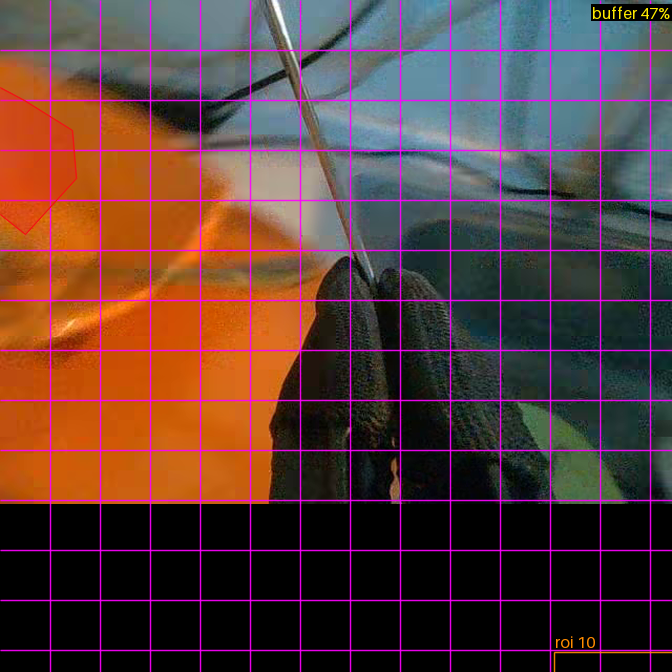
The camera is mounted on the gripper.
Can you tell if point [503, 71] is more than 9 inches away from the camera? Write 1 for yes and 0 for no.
1
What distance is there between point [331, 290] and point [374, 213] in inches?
11.7
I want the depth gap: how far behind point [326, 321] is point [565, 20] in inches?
12.0
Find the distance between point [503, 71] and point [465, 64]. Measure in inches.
1.5
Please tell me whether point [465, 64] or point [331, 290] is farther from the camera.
point [465, 64]
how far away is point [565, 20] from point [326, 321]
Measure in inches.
16.9
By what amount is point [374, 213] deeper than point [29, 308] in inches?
7.8
